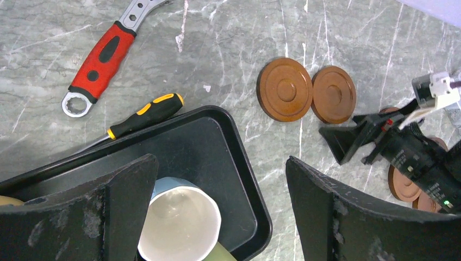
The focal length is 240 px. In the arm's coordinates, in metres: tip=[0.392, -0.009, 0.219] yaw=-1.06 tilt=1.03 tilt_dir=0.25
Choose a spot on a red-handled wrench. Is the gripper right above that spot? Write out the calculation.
Red-handled wrench: pixel (100, 60)
Where the gripper would land: (171, 155)
Error right in the picture ≈ -0.094 m
Error up in the picture ≈ 0.118 m
Picture right, in the arm's axes = (cos(yaw), sin(yaw)) = (cos(-1.06), sin(-1.06)) = (0.489, -0.872)
Picture up, in the arm's axes = (-sin(yaw), cos(yaw)) = (0.872, 0.489)
Move = error right × picture right + error up × picture up = -0.094 × (0.489, -0.872) + 0.118 × (0.872, 0.489) = (0.057, 0.140) m
Goal = tip + move = (0.392, -0.009) + (0.057, 0.140) = (0.449, 0.131) m
Distance to move = √(0.057² + 0.140²) = 0.151 m
Lined up (within 0.02 m)? 0.151 ≥ 0.02, so no
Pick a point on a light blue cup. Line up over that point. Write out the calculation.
Light blue cup: pixel (179, 221)
Where the gripper would land: (171, 155)
Error right in the picture ≈ 0.008 m
Error up in the picture ≈ -0.085 m
Picture right, in the arm's axes = (cos(yaw), sin(yaw)) = (cos(-1.06), sin(-1.06)) = (0.489, -0.872)
Picture up, in the arm's axes = (-sin(yaw), cos(yaw)) = (0.872, 0.489)
Move = error right × picture right + error up × picture up = 0.008 × (0.489, -0.872) + (-0.085) × (0.872, 0.489) = (-0.070, -0.049) m
Goal = tip + move = (0.392, -0.009) + (-0.070, -0.049) = (0.322, -0.058) m
Distance to move = √((-0.070)² + (-0.049)²) = 0.085 m
Lined up before the move (within 0.02 m)? 0.085 ≥ 0.02, so no
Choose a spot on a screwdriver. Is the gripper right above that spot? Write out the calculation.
Screwdriver: pixel (144, 115)
Where the gripper would land: (171, 155)
Error right in the picture ≈ -0.040 m
Error up in the picture ≈ 0.051 m
Picture right, in the arm's axes = (cos(yaw), sin(yaw)) = (cos(-1.06), sin(-1.06)) = (0.489, -0.872)
Picture up, in the arm's axes = (-sin(yaw), cos(yaw)) = (0.872, 0.489)
Move = error right × picture right + error up × picture up = -0.040 × (0.489, -0.872) + 0.051 × (0.872, 0.489) = (0.025, 0.060) m
Goal = tip + move = (0.392, -0.009) + (0.025, 0.060) = (0.417, 0.051) m
Distance to move = √(0.025² + 0.060²) = 0.065 m
Lined up (within 0.02 m)? 0.065 ≥ 0.02, so no
